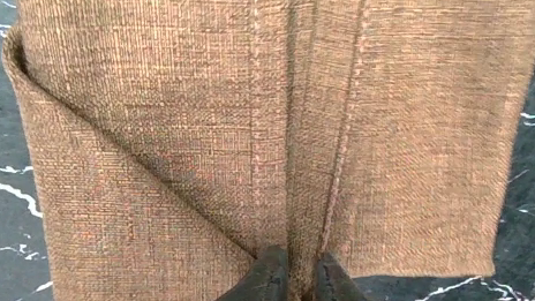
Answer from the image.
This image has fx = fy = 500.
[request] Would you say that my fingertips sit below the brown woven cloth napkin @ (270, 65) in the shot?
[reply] yes
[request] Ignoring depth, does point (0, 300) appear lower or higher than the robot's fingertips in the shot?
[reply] lower
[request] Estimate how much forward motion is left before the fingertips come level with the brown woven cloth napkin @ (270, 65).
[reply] 0.035m
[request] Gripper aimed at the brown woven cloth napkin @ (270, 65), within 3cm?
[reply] no
